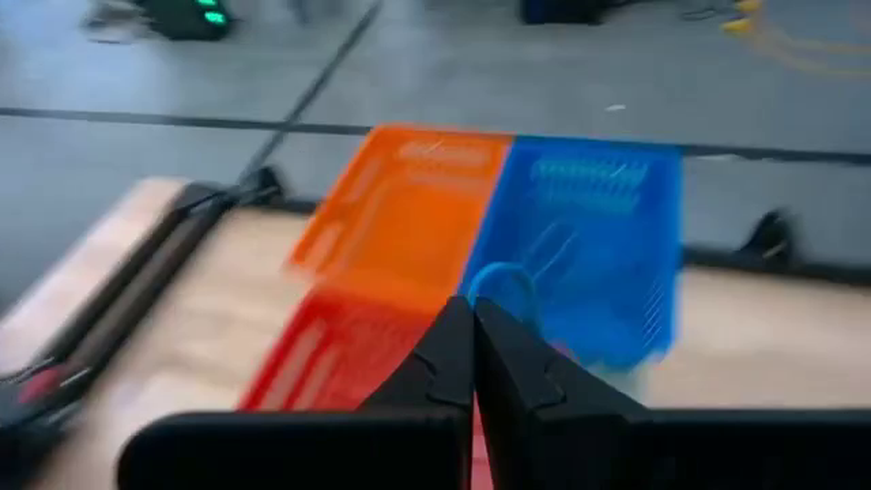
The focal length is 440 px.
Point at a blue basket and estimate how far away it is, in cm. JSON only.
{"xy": [576, 259], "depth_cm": 31.9}
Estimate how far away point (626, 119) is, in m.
1.91
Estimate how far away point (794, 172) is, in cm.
159.1
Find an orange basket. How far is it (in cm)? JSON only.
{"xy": [388, 238], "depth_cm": 35.7}
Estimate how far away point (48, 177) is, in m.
2.18
